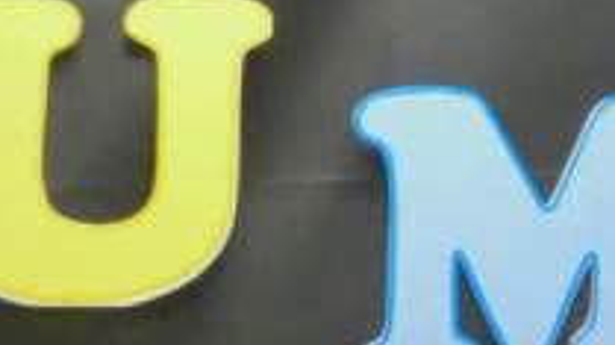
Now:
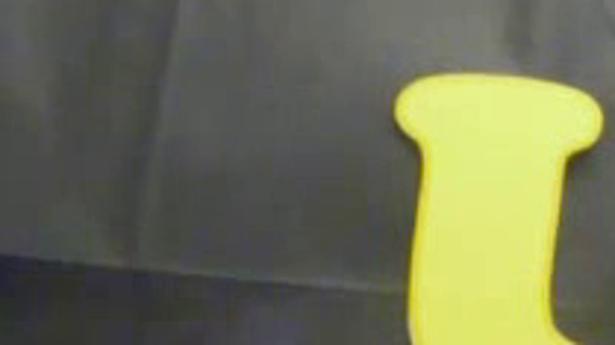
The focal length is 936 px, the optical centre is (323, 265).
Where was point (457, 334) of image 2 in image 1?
out of view
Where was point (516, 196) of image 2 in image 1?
[7, 94]
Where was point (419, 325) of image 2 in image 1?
out of view
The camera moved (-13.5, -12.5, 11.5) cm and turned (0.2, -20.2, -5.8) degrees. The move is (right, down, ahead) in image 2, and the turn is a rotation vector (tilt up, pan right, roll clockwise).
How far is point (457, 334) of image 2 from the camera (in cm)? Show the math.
Match in image 1: out of view, so can't triangulate
Depth: about 78.0 cm
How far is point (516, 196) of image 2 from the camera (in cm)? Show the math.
Match in image 1: (7, 94)
Lens distortion: too large to triangulate
Depth: about 77.8 cm
